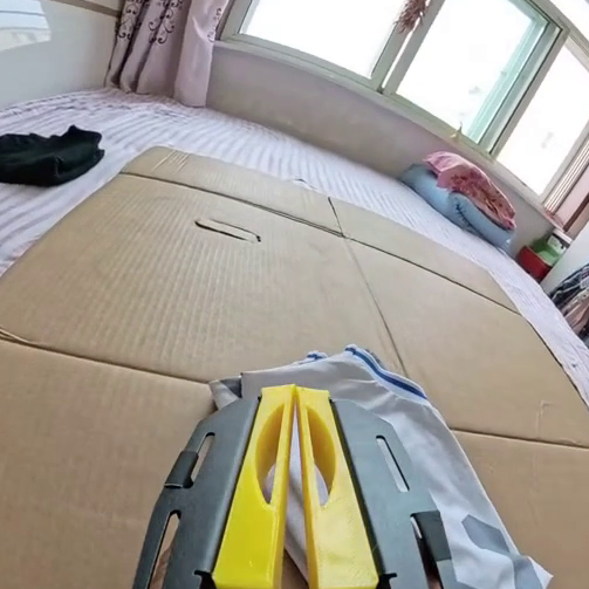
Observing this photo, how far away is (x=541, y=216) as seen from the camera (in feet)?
11.10

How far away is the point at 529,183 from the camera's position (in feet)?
11.99

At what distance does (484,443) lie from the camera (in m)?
0.52

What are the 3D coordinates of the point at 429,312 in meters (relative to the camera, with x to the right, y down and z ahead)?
(0.366, 0.034, 0.865)

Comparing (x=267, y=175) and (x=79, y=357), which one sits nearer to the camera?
(x=79, y=357)

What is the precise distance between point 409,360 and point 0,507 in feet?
2.23

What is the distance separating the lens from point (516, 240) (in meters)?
3.54

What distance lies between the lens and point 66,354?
357 millimetres

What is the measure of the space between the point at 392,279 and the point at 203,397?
0.71m

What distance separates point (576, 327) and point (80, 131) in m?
3.75

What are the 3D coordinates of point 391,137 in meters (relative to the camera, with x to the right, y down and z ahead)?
(0.893, -1.515, 2.960)

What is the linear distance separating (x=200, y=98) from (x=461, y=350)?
2664 mm

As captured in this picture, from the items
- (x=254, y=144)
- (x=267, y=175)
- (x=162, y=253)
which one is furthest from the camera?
(x=254, y=144)

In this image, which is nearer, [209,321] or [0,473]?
[0,473]

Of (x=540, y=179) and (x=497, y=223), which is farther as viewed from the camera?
(x=540, y=179)

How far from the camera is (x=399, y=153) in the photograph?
3037 mm

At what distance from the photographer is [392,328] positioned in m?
0.71

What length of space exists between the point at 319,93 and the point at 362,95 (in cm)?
38.0

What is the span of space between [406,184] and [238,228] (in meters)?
2.69

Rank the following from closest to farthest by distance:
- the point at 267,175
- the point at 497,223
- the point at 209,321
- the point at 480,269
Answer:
the point at 209,321, the point at 267,175, the point at 480,269, the point at 497,223

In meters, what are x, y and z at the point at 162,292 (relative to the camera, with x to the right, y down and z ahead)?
(-0.211, -0.011, 0.511)

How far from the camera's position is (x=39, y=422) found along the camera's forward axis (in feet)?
0.88

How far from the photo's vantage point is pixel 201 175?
1086mm
